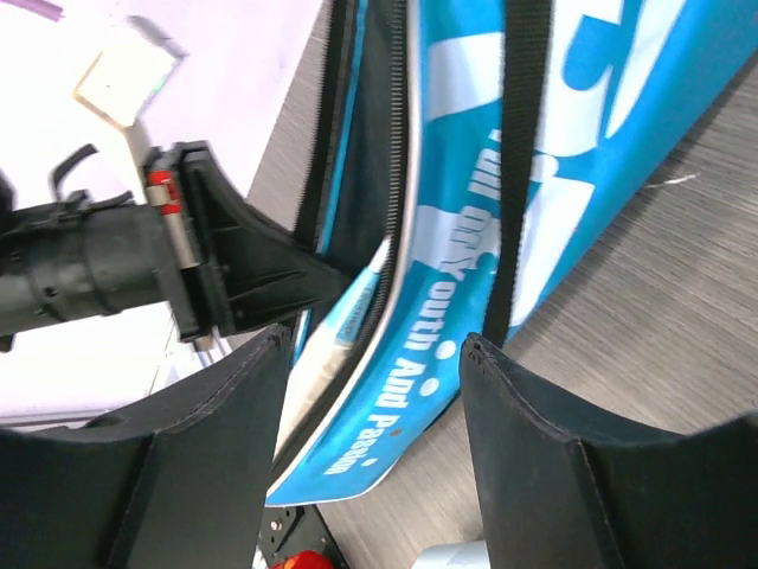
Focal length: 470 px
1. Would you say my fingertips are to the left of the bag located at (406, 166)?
Yes
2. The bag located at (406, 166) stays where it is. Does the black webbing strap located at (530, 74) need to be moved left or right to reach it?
Left
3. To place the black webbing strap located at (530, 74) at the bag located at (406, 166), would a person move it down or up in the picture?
Down
